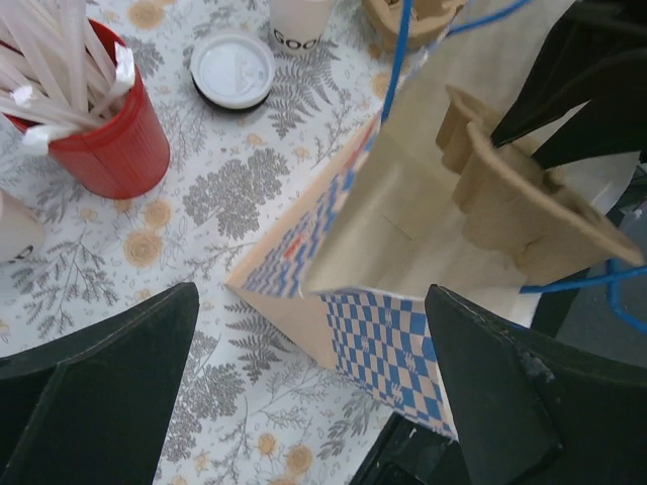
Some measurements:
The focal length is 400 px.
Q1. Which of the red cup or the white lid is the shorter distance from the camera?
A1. red cup

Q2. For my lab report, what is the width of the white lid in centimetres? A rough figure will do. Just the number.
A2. 9

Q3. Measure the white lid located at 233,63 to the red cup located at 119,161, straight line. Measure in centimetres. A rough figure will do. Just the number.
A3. 19

